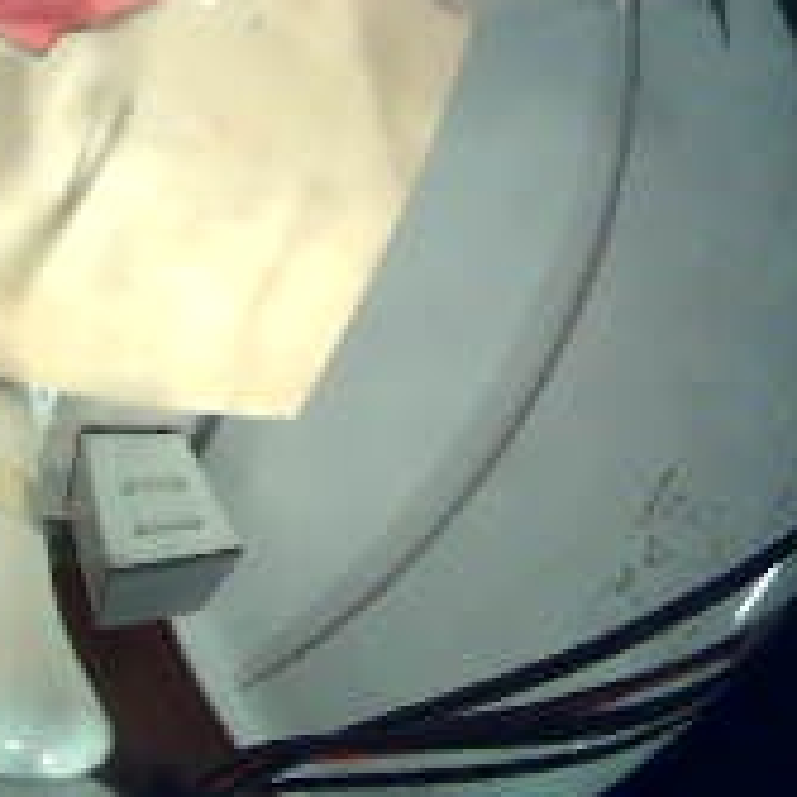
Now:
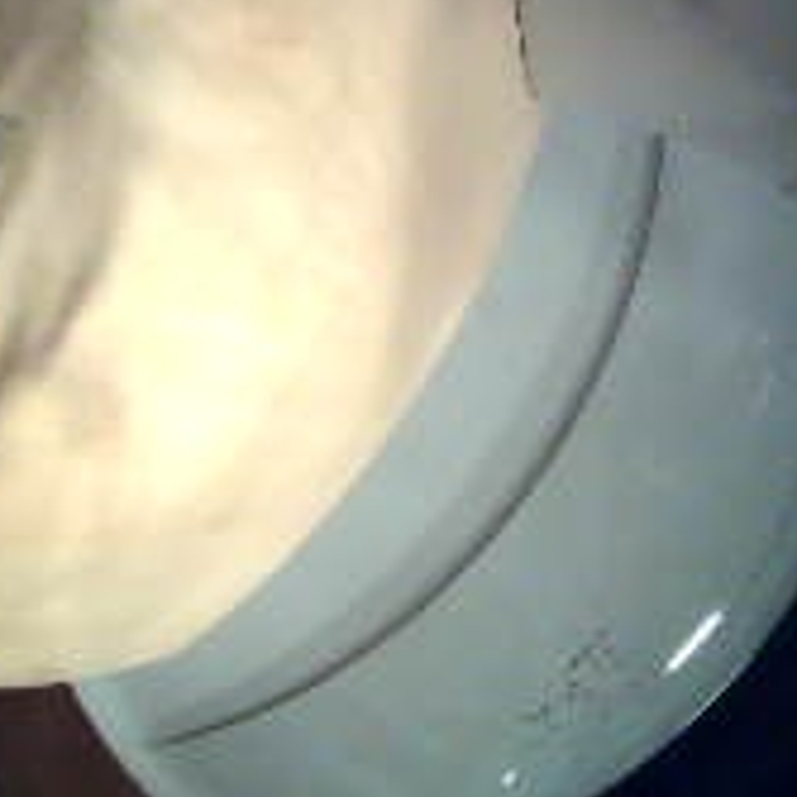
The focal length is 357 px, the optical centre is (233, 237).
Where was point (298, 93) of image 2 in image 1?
[320, 15]
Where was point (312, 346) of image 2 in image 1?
[342, 96]
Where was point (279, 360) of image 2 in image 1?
[330, 95]
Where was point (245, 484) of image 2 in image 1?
[328, 162]
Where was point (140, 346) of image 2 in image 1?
[291, 73]
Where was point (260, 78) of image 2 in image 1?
[311, 12]
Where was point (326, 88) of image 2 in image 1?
[328, 14]
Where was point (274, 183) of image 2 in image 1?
[318, 37]
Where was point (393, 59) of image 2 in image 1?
[349, 5]
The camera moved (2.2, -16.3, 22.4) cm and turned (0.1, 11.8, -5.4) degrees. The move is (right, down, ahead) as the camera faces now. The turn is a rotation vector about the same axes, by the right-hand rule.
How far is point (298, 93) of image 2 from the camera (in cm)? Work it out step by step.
Match in image 1: (320, 15)
Lens distortion: too large to triangulate
Estimated depth ≈ 7.5 cm
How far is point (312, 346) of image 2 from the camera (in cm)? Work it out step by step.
Match in image 1: (342, 96)
Lens distortion: too large to triangulate
Estimated depth ≈ 11.2 cm
